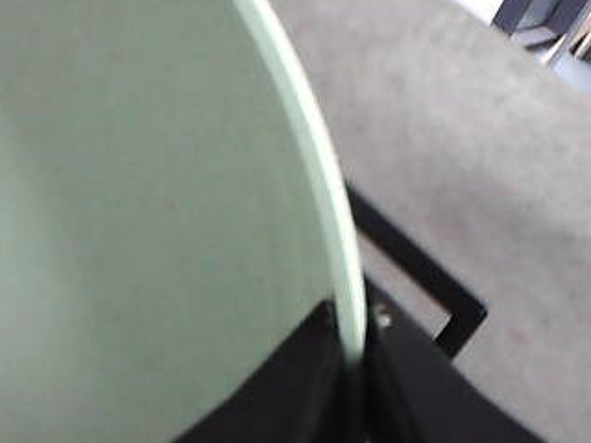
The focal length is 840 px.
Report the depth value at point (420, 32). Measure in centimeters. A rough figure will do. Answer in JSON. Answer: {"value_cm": 91}
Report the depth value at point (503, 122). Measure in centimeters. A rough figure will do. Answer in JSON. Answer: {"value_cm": 82}
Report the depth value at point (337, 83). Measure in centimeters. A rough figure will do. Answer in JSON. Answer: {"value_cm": 75}
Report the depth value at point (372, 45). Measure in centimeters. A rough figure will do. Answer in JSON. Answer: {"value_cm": 84}
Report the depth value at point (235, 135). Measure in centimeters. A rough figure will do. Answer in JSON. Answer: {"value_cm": 14}
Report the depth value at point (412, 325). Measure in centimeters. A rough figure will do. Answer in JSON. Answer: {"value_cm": 12}
